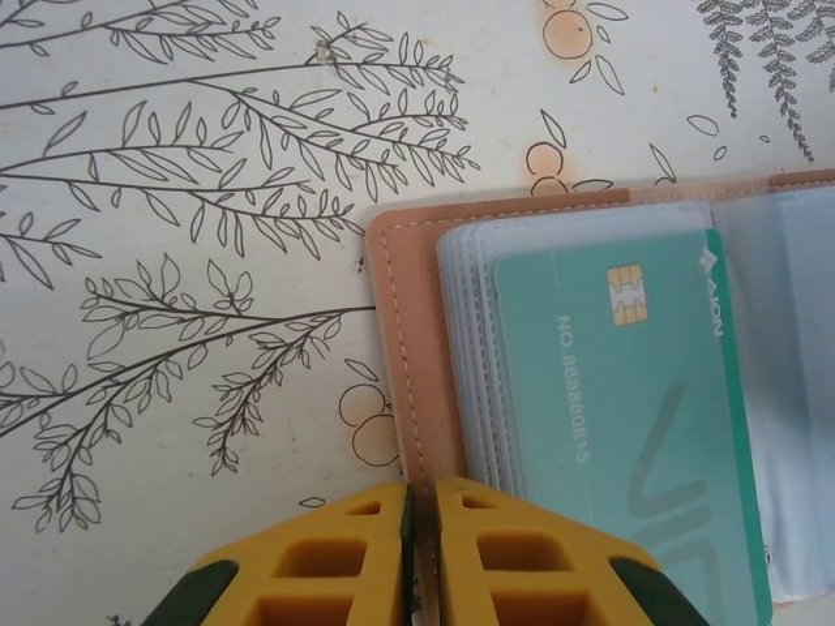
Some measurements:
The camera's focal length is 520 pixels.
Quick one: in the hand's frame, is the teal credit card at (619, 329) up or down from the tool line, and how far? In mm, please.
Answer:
27 up
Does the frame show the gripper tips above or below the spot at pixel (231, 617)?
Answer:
above
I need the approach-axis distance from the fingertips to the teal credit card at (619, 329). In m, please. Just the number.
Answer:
0.017
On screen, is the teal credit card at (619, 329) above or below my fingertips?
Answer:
above
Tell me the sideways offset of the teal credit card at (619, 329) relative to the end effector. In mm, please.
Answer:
37 right
